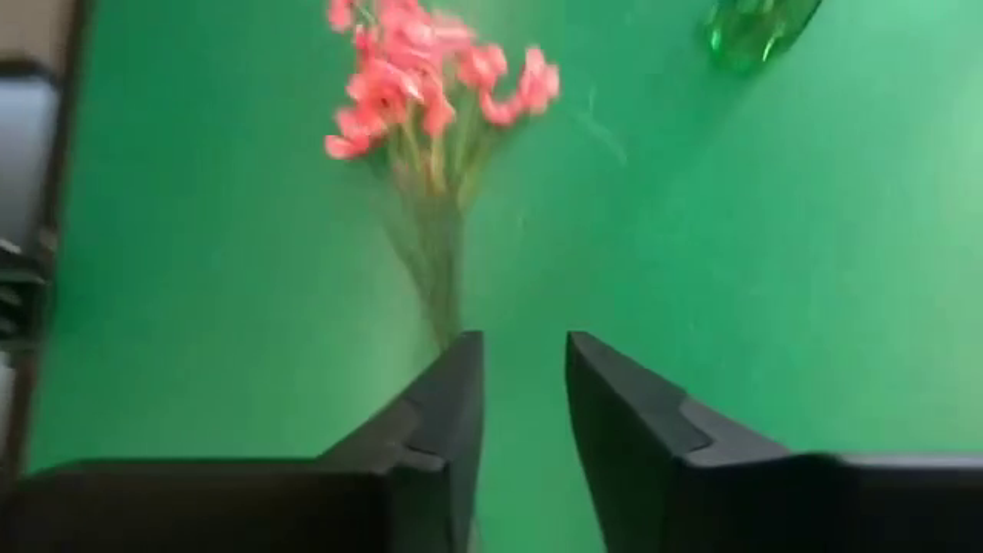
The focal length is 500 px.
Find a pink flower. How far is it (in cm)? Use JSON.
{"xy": [483, 66], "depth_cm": 35.2}
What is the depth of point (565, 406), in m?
0.34
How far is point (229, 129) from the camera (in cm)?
34.7
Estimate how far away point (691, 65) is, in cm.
35.6
